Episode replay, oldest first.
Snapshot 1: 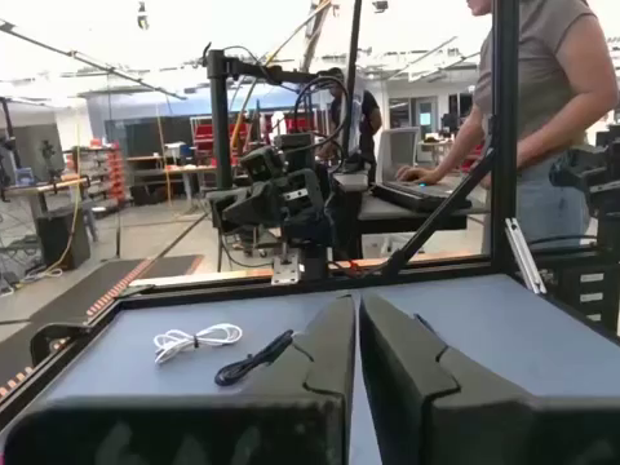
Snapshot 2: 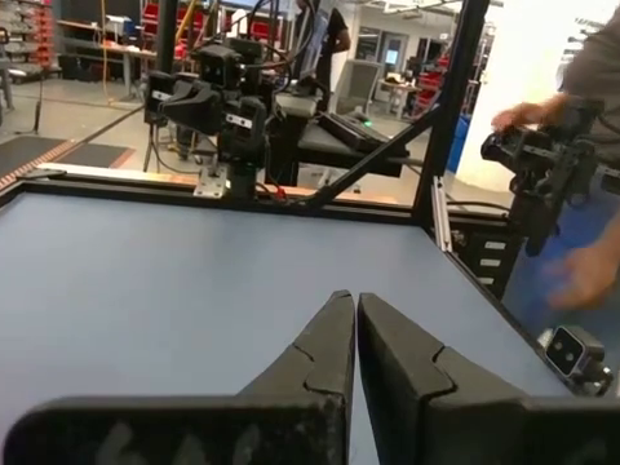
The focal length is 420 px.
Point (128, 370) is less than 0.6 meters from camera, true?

Yes

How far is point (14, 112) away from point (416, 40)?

About 3.50 meters

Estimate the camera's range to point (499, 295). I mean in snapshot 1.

About 0.62 meters

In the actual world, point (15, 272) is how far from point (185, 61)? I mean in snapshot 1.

About 2.57 meters

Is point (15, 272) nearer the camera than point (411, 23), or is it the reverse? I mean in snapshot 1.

Point (15, 272)

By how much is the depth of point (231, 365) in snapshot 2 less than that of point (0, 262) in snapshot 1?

3.18 meters

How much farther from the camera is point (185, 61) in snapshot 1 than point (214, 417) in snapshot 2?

4.35 meters

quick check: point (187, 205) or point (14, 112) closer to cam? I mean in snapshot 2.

Point (187, 205)

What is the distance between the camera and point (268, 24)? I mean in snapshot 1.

About 4.22 meters

